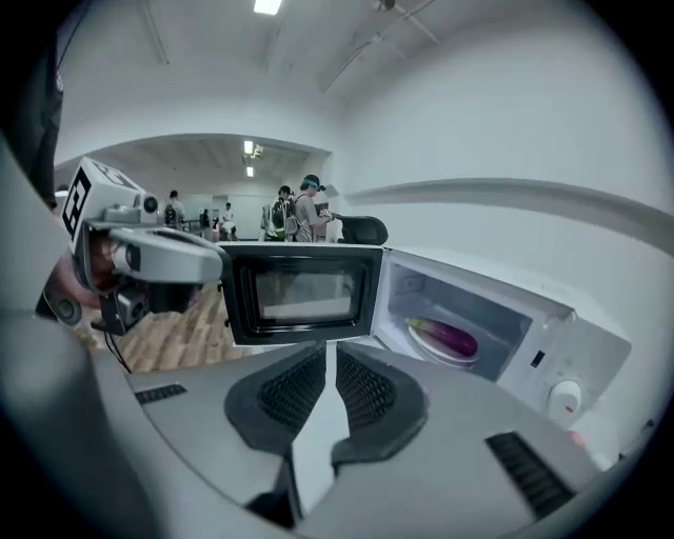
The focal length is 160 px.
When you look at this picture and think about how far things are from the camera, which would you say is nearer, the white plate located at (431, 351) or the surface at (269, 196)? Answer: white plate located at (431, 351)
Which sits in front relative to the camera, the surface at (210, 251) or the surface at (290, 327)? Answer: surface at (210, 251)
Is the surface at (420, 240) out past 90 inches from the camera? Return a boolean. Answer: false
How much further from the lens than the surface at (467, 310) is the surface at (280, 124), in inches? Digits only. Answer: 52
What's the length of the vector from the surface at (246, 227) to the white plate located at (431, 351), in inches? Digits only. Answer: 207
How far does the camera sit from the surface at (246, 227), in inches? Digits only. Answer: 176
What distance separates the surface at (290, 327) from the surface at (269, 196), in inches? Digits only. Answer: 201
